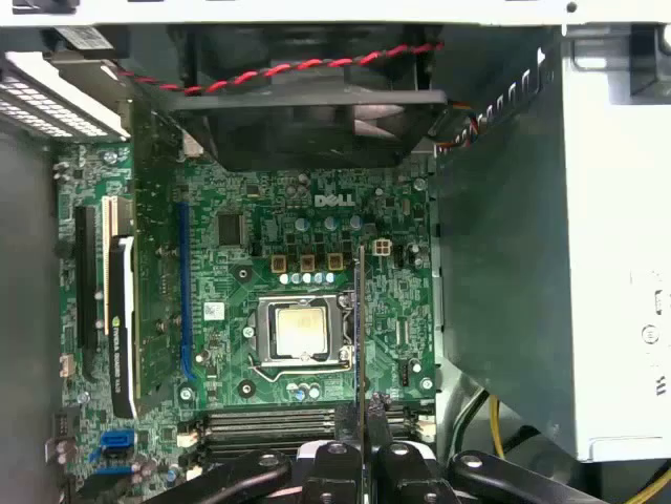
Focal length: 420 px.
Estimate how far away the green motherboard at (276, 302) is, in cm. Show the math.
Real size ~ 24.2 cm
Edge pixels: (61, 308), (432, 299)
Apparent size = sqrt((432 - 61)**2 + (308 - 299)**2) = 371 px
Distance = focal length * real size / apparent size = 420 * 24.2 / 371 = 27.4 cm
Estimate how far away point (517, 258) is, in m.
0.172
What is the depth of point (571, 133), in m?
0.136
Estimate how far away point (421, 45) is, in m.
0.132
